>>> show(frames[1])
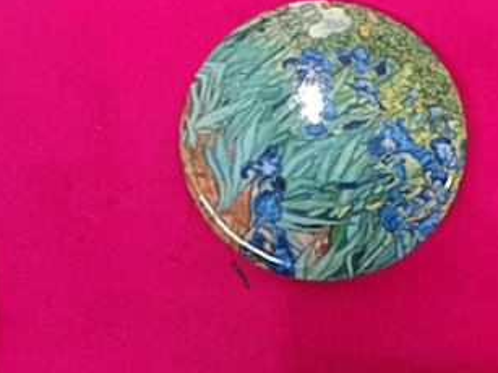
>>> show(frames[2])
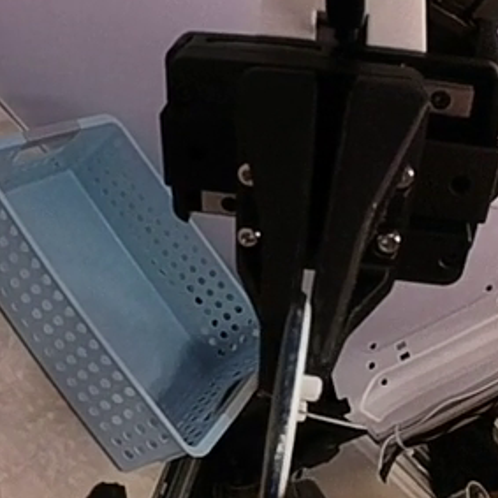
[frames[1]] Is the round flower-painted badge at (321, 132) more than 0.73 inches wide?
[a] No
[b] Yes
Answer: b
